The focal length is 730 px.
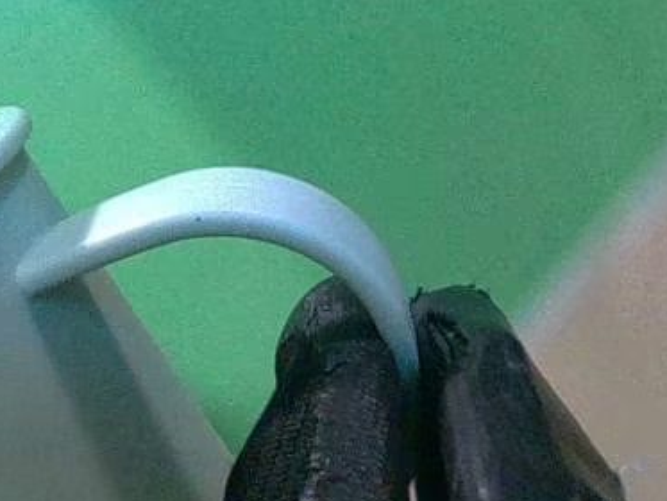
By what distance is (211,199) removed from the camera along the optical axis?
0.074 metres

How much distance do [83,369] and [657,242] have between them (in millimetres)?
379

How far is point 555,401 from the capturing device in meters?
0.070

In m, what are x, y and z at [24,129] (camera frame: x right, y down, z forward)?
(-0.037, -0.014, 0.086)

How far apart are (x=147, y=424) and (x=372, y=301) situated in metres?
0.038

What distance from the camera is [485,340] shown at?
73mm

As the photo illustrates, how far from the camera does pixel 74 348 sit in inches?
3.40

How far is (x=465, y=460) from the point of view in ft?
0.200

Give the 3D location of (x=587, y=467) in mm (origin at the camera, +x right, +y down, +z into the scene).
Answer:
(22, 19, 64)

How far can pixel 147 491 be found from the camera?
0.093 meters

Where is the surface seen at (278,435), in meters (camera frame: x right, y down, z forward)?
(-0.005, 0.017, 0.066)

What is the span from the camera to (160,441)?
0.095 meters

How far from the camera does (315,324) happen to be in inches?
3.11

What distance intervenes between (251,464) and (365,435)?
11mm

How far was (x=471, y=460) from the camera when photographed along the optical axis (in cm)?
6.1
